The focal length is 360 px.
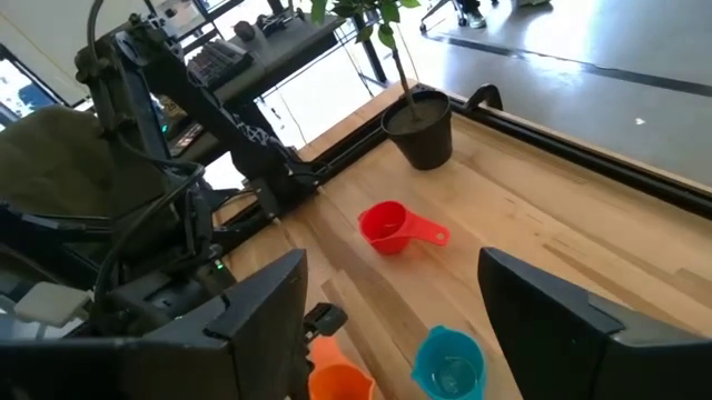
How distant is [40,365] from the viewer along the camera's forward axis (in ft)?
0.111

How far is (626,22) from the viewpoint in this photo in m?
2.280

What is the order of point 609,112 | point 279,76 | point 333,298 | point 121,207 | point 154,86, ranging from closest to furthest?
point 121,207 < point 154,86 < point 333,298 < point 279,76 < point 609,112

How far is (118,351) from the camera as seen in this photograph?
3.4 centimetres

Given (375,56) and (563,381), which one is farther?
(375,56)

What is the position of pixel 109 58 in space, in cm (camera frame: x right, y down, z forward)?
(-24.8, -14.0, 34.9)

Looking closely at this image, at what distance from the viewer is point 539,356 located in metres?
0.076

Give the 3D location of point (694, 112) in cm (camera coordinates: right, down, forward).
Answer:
(149.7, -39.8, 160.2)

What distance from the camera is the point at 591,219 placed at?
1.501 feet

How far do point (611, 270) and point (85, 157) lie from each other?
151.9cm

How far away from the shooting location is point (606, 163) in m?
0.491

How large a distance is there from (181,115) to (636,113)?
79.64 inches

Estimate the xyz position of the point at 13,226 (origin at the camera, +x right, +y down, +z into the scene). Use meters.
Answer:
(-0.519, 0.037, 0.529)

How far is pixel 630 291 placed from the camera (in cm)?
38.3

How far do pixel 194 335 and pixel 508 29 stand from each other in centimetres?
335.3

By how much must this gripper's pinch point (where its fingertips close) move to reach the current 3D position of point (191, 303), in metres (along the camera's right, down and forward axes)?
(-0.140, 0.060, 0.163)

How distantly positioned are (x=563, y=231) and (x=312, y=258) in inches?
15.13

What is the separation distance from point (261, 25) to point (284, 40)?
0.257 metres

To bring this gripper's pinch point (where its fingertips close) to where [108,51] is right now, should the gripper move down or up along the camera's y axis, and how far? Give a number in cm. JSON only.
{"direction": "up", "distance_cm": 16.6}

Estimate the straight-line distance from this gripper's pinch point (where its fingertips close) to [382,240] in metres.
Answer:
0.413

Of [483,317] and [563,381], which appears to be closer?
[563,381]

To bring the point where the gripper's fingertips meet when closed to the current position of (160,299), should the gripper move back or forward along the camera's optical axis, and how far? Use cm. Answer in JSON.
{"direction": "forward", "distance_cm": 14.3}

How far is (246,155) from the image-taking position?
63.2cm

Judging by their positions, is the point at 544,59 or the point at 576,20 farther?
the point at 576,20

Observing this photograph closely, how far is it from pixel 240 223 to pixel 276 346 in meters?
0.699

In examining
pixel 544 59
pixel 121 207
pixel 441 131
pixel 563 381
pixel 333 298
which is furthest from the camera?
pixel 544 59

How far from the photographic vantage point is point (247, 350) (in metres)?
0.062
